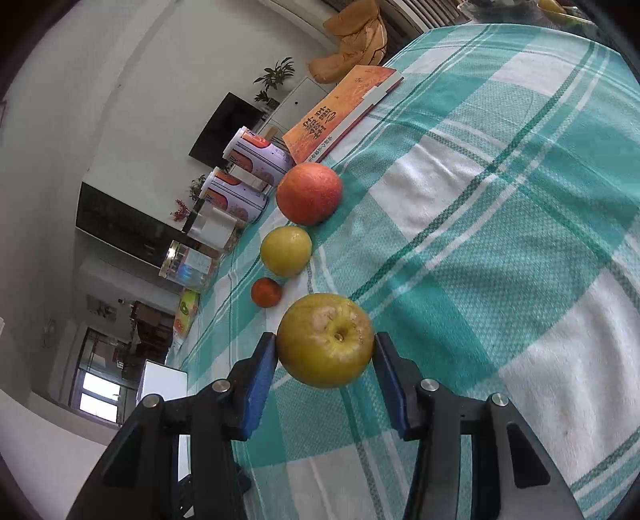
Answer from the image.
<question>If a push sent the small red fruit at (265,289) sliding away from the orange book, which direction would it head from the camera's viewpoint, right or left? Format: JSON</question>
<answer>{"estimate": "left"}</answer>
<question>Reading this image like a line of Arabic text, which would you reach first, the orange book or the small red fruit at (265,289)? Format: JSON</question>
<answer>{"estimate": "the orange book"}</answer>
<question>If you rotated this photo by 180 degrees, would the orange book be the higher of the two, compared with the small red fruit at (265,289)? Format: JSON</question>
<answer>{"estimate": "no"}</answer>
